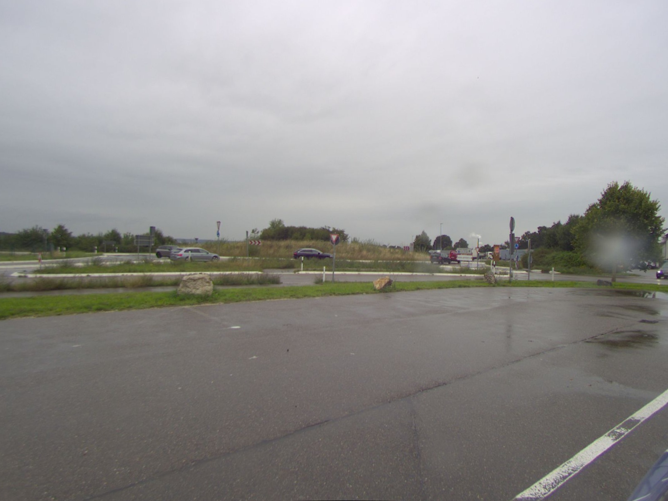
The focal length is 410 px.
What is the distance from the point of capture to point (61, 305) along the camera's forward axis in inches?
346

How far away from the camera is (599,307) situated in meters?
10.6

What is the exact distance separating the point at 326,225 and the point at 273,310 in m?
63.5

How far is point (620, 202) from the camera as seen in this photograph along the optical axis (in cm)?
2199

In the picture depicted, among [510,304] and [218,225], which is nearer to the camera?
[510,304]

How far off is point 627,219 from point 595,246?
2231 millimetres

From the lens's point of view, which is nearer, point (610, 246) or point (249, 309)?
point (249, 309)

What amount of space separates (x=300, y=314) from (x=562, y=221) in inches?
2422

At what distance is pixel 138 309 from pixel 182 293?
1.59 m

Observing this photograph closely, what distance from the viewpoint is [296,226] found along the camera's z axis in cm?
7154

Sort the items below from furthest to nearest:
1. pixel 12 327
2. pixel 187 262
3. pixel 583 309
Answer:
1. pixel 187 262
2. pixel 583 309
3. pixel 12 327

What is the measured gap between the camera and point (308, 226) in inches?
2791

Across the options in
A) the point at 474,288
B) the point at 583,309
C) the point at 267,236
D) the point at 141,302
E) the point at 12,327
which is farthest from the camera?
the point at 267,236

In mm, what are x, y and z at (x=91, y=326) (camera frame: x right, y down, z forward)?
(-4026, 1209, 7012)

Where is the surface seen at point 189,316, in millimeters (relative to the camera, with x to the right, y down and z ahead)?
(-2760, 1211, 8039)

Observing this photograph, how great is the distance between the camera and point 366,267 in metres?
35.7

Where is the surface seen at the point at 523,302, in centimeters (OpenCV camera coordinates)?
(524, 139, 1135)

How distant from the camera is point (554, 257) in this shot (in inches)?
2022

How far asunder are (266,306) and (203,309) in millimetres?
1369

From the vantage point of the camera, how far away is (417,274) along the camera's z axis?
34.2 metres

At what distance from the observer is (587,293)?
561 inches

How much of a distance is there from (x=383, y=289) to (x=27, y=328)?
9219 millimetres

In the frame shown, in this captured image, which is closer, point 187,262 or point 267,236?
point 187,262
